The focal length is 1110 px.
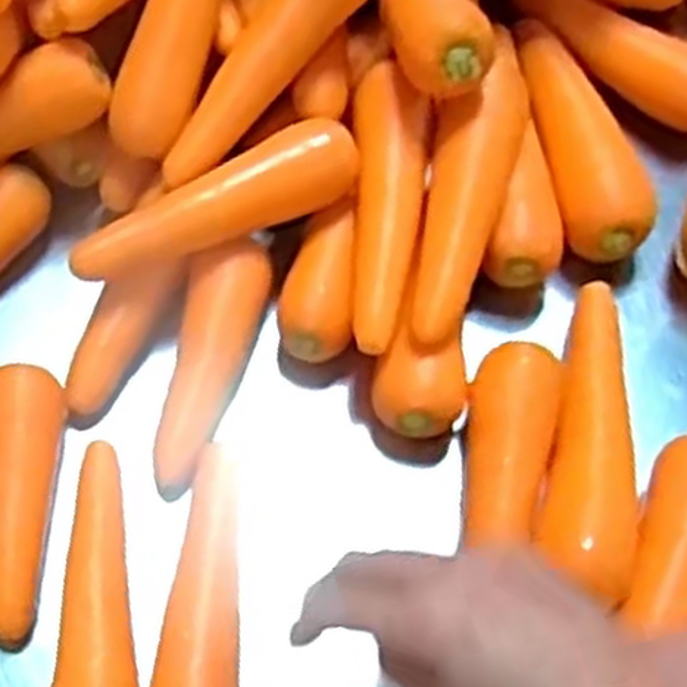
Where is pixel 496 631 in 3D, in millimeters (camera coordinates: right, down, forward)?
(55, 105, 404)

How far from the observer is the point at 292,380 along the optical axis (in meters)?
0.638

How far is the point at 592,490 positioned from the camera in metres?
0.565

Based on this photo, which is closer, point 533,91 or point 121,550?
point 121,550

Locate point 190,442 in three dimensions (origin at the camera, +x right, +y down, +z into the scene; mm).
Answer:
(-82, 53, 591)

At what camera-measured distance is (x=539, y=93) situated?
2.322 feet

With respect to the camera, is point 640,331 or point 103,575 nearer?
point 103,575

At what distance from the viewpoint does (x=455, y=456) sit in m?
0.614

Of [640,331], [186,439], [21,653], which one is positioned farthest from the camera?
[640,331]

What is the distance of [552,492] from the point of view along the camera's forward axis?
0.562 metres

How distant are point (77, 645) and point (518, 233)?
1.059ft

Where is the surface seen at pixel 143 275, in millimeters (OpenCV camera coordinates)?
(-109, -37, 603)

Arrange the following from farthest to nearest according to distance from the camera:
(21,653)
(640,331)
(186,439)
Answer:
(640,331) → (186,439) → (21,653)

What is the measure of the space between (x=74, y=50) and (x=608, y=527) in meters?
0.372

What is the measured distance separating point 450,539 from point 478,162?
0.666 feet

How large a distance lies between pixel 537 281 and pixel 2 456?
0.304 metres

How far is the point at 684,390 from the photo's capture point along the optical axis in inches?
26.57

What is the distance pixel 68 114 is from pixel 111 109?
2.4 cm

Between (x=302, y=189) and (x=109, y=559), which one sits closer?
(x=109, y=559)

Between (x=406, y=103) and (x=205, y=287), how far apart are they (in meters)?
0.149

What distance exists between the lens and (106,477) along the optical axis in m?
0.568

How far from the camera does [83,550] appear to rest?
1.757ft

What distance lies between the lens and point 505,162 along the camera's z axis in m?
0.647
